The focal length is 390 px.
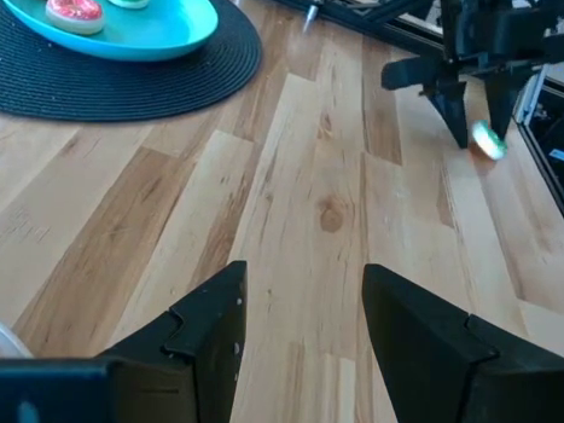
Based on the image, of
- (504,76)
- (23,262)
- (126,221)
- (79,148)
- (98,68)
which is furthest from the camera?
(504,76)

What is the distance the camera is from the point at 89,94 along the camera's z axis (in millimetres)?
314

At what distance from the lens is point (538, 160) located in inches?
19.03

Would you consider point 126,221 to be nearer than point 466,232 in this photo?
Yes

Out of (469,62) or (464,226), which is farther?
(469,62)

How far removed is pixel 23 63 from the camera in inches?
12.40

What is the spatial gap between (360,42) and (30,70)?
428 millimetres

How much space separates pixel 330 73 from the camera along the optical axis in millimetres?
474

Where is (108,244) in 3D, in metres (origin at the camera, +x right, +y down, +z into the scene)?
(-0.104, 0.020, 0.231)

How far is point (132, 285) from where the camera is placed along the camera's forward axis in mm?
219

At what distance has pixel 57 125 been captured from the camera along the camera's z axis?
0.930 feet

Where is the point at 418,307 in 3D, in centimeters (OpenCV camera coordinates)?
(2.7, 1.9, 7.8)

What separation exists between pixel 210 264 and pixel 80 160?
0.12 meters

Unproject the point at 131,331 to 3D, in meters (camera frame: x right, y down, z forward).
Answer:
(-0.079, 0.063, 0.202)

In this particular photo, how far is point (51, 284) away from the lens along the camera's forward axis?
0.20m

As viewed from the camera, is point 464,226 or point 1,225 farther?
point 464,226

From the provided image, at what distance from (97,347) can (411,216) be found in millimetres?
255

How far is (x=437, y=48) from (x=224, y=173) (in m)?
0.47

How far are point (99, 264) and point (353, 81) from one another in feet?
1.22

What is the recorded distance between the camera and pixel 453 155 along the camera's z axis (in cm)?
42.8

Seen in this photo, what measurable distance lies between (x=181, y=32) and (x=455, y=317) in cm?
42.4

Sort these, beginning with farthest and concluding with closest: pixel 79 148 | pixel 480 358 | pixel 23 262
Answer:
pixel 79 148 → pixel 23 262 → pixel 480 358

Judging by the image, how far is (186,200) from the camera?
273 millimetres
